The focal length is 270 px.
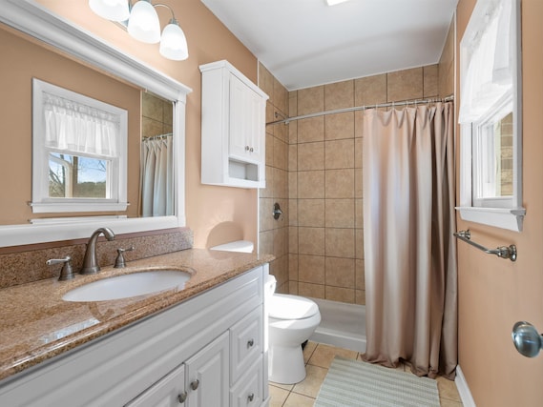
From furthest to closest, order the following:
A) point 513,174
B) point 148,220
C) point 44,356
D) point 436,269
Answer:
point 436,269, point 148,220, point 513,174, point 44,356

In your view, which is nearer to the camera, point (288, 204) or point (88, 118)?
point (88, 118)

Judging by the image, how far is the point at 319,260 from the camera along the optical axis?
2.96m

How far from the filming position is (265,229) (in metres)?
2.55

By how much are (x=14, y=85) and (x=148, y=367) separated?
1.01m

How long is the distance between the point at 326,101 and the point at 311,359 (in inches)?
95.9

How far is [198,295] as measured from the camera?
0.94 metres

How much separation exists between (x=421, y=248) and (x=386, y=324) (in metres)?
0.61

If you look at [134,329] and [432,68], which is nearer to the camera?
[134,329]

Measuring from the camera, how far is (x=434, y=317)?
187 cm

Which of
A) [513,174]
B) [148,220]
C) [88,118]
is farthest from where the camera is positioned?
[148,220]

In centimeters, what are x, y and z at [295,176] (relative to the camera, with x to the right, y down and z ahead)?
(27, -30, 306)

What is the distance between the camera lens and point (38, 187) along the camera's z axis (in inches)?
38.8

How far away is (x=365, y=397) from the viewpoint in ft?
5.31

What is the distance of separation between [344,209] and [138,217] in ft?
6.68

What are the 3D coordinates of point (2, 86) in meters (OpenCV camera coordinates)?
(-0.87, -0.38, 0.90)

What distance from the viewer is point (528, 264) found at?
0.85 metres

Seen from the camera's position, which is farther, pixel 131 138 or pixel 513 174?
pixel 131 138

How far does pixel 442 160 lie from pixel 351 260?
4.39ft

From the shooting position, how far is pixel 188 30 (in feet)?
5.42

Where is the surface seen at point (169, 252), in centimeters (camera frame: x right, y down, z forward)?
(-55, 26, 149)

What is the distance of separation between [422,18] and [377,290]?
6.40ft

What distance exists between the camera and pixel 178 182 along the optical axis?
5.11ft
